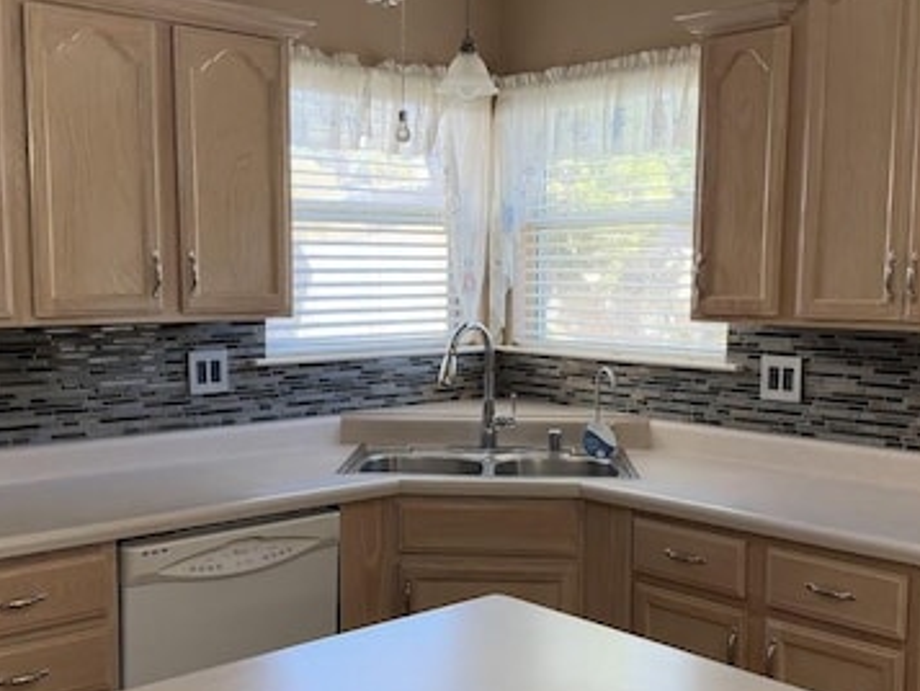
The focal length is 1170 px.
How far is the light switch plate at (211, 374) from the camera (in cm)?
342.2
